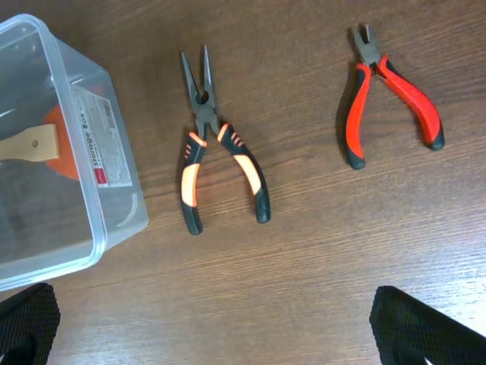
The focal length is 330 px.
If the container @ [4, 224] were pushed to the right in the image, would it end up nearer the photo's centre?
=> Yes
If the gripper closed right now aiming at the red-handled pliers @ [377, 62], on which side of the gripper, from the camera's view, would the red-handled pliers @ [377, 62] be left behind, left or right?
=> Right
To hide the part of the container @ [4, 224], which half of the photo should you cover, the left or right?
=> Left
